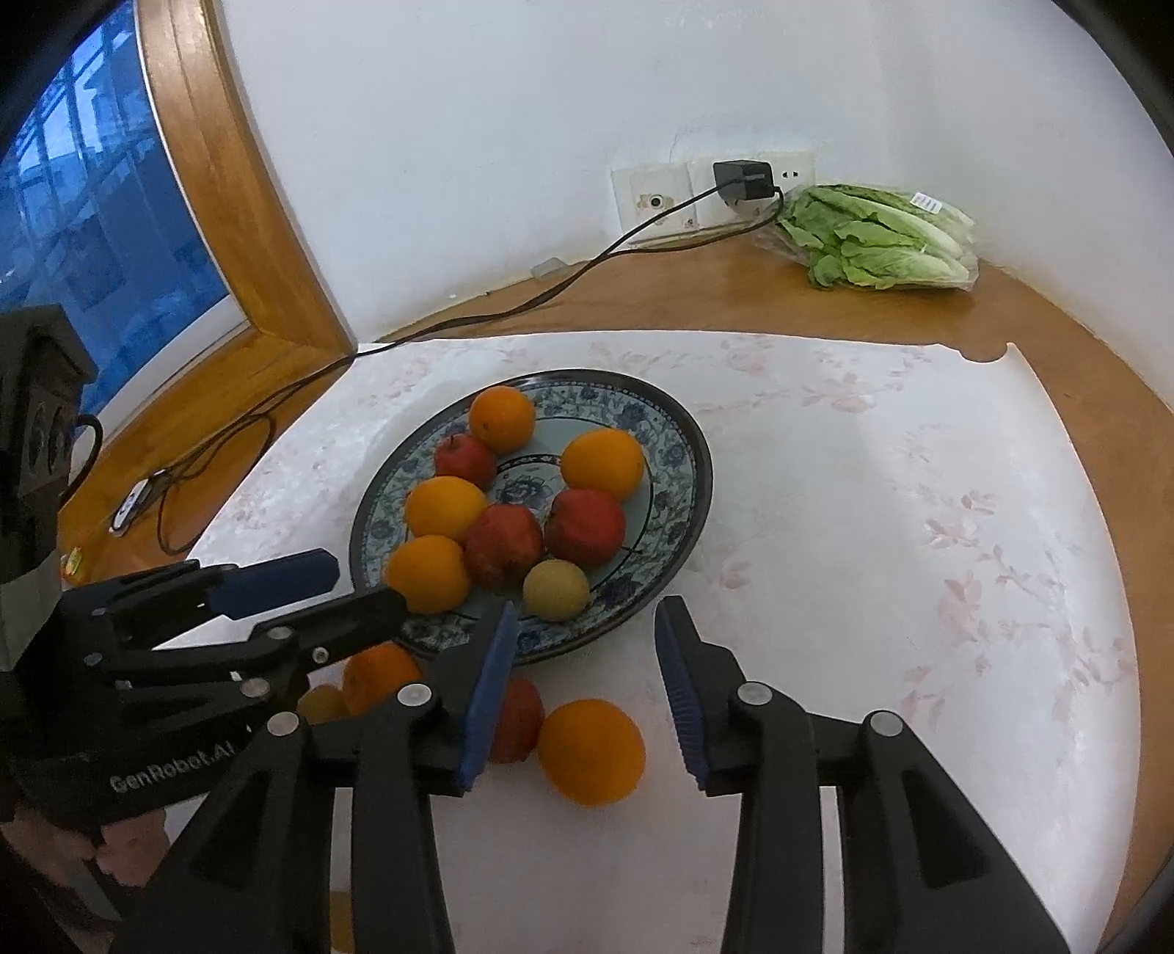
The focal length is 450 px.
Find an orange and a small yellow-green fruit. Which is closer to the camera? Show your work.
Orange: pixel (588, 743), depth ≈ 11.5 cm
Small yellow-green fruit: pixel (556, 591), depth ≈ 15.5 cm
Compare the depths: 11.5 < 15.5
Closer to the camera: orange
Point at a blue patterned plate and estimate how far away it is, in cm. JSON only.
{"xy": [666, 514], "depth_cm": 18.5}
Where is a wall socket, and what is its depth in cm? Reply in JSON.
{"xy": [646, 190], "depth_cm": 41.2}
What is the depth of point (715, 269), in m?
0.38
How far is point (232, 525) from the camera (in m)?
0.27
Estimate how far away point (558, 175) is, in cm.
38.8
